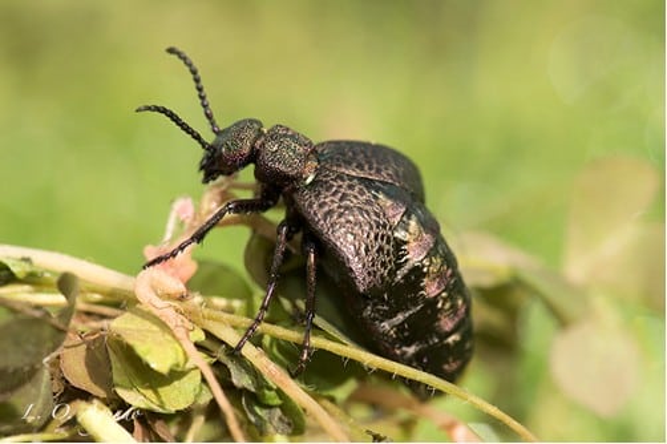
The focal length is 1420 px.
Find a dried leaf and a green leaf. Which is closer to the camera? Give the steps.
Dried leaf: at (606, 213), depth ~ 13.4 cm
Green leaf: at (150, 380), depth ~ 9.1 cm
Comparison: 9.1 < 13.4
Closer to the camera: green leaf
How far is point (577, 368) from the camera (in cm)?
12.6
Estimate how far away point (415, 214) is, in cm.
10.4
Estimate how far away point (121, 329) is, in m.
0.090
